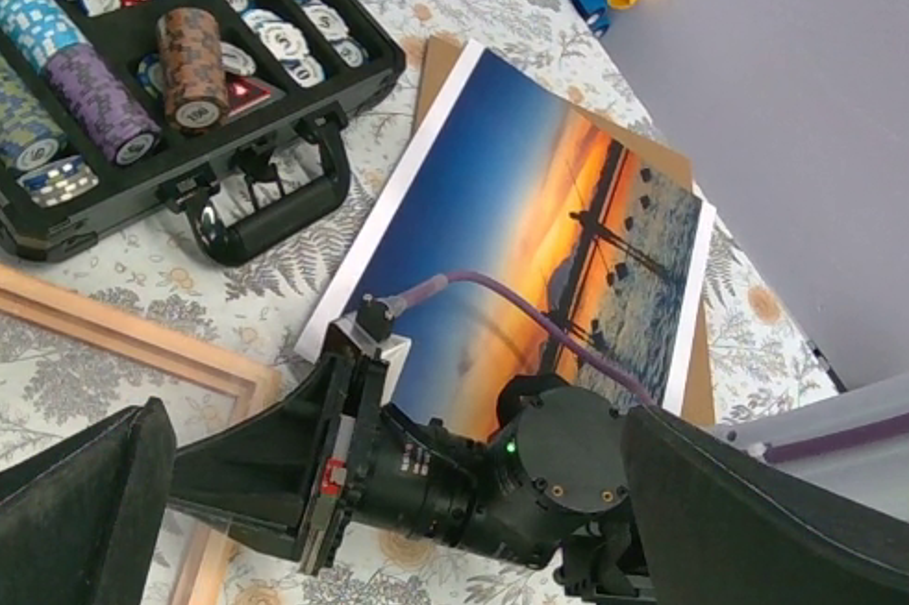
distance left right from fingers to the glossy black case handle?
11.0cm left
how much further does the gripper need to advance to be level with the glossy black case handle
29.1cm
